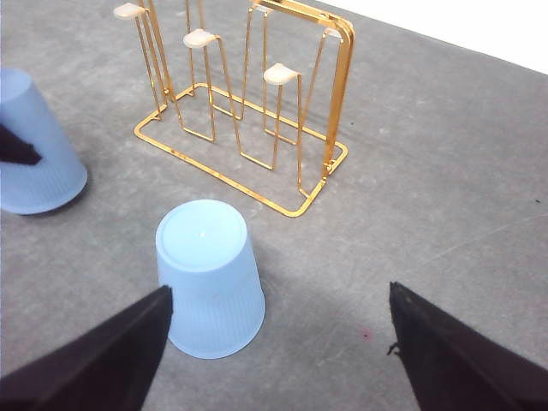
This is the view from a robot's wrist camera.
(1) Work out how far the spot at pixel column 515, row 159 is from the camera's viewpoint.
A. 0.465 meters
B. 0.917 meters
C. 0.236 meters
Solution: A
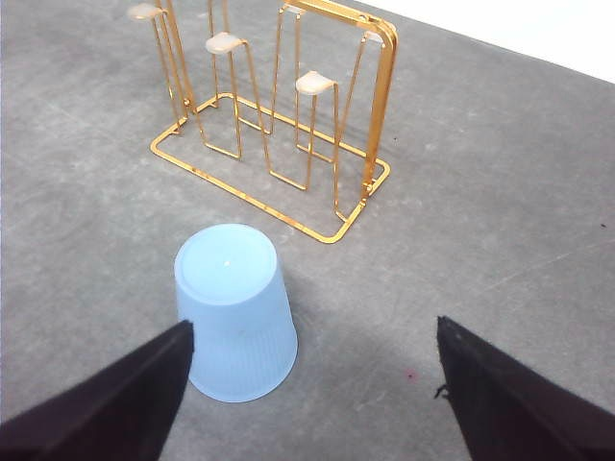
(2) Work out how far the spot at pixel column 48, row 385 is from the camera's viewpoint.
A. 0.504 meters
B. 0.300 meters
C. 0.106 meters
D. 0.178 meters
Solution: B
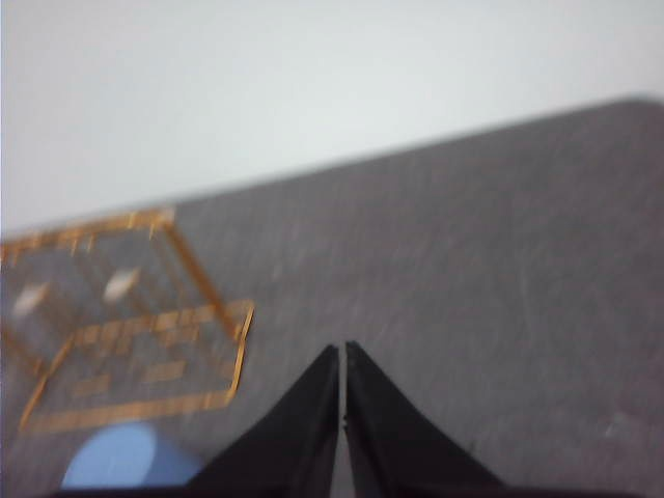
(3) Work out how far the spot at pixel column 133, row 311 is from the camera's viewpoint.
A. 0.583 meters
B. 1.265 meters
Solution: A
